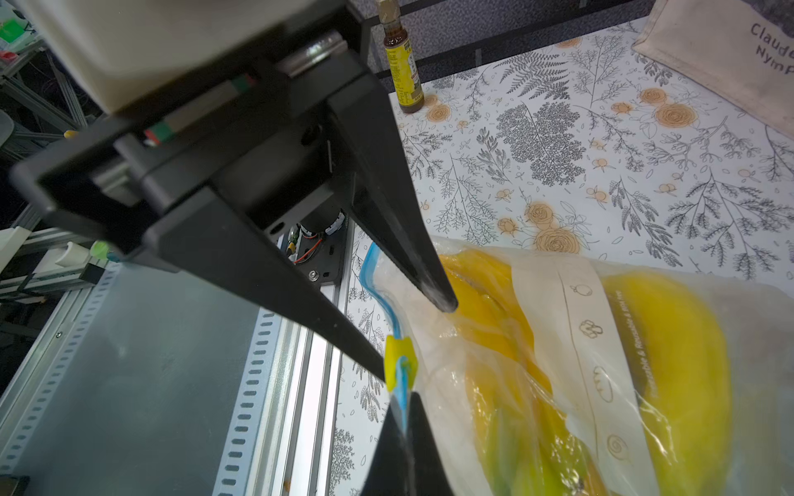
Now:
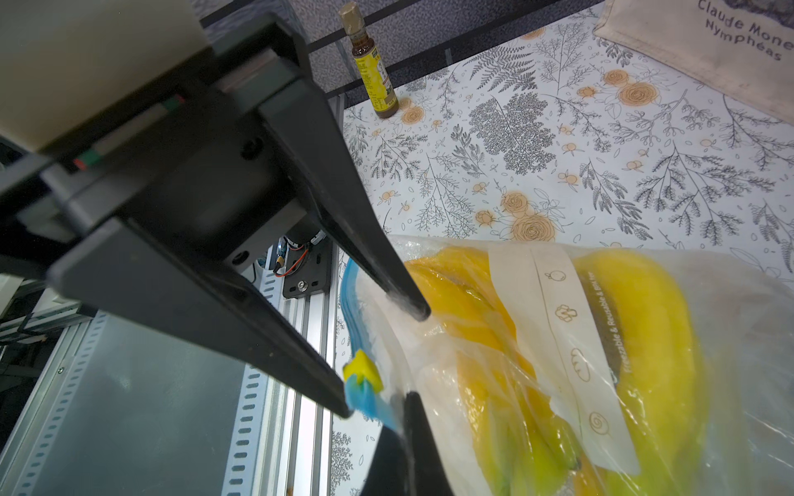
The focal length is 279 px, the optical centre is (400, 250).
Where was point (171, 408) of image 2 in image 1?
[169, 385]
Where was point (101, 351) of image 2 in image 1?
[101, 320]
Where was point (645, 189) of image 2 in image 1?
[677, 214]
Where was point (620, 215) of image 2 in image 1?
[649, 238]
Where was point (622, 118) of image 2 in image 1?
[657, 138]
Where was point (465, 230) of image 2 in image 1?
[486, 237]
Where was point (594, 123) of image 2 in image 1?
[627, 140]
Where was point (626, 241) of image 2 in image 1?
[654, 265]
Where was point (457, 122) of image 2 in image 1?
[484, 124]
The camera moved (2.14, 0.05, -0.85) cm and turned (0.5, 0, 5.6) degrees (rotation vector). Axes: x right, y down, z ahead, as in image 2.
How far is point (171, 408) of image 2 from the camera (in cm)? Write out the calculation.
Match in image 1: (169, 385)
Lens distortion: small, but non-square pixels can throw off triangulation
Estimated depth ≈ 36.4 cm
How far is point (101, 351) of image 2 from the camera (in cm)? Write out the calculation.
Match in image 1: (101, 320)
Lens distortion: small
Without the rotation = (101, 320) rotated by (-0.5, 0, -5.6) degrees = (109, 352)
Disparity in x = 109 - 101 = 8 px, too small to triangulate
Estimated depth ≈ 45.6 cm
